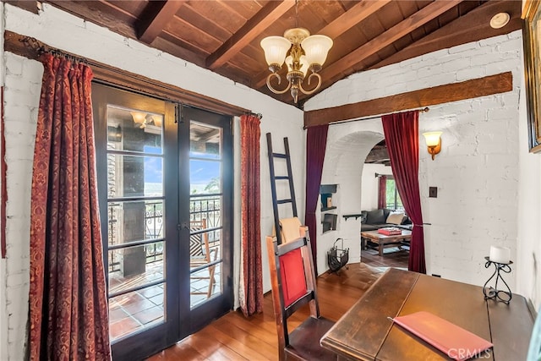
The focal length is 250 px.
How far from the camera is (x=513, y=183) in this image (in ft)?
7.45

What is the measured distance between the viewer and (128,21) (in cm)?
180

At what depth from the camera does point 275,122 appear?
10.5 feet

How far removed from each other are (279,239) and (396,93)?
7.14 feet

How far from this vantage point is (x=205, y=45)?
87.7 inches

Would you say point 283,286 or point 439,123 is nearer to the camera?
point 283,286

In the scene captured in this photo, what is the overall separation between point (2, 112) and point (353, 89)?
127 inches

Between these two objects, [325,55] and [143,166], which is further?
[143,166]

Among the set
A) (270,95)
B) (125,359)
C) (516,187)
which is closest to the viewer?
(125,359)

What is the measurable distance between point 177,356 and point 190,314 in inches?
13.3

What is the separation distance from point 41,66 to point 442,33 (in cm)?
343

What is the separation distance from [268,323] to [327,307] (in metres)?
0.72

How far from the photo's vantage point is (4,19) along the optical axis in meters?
1.33

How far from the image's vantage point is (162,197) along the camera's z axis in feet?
6.83

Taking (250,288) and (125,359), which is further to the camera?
(250,288)

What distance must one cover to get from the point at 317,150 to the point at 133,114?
92.6 inches

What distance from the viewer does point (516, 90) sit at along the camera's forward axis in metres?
2.24

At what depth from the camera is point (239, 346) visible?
2139mm

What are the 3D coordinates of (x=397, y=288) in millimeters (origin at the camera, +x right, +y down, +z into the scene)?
(778, 661, 1539)

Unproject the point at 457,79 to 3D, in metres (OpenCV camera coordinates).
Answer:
(1.89, -1.01, 2.54)

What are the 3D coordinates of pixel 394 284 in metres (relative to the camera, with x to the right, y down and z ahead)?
(0.79, 0.66, 1.60)

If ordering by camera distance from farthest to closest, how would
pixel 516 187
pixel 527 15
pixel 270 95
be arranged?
pixel 270 95 → pixel 516 187 → pixel 527 15

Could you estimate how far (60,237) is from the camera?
1424 millimetres
